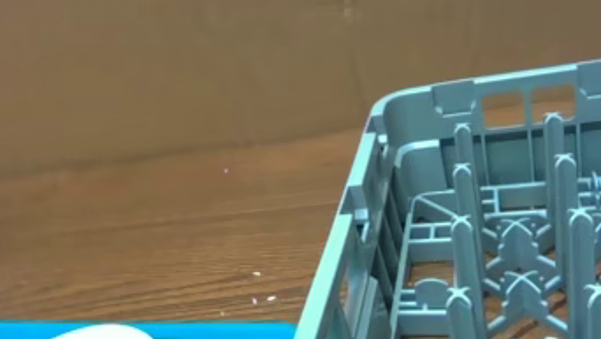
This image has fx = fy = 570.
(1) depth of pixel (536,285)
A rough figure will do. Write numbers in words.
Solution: thirteen inches
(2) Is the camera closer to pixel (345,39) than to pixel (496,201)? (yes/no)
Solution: no
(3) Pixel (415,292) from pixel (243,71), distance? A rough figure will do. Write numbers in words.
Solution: fifteen inches
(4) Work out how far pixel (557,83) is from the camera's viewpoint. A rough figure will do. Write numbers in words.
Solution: fifteen inches
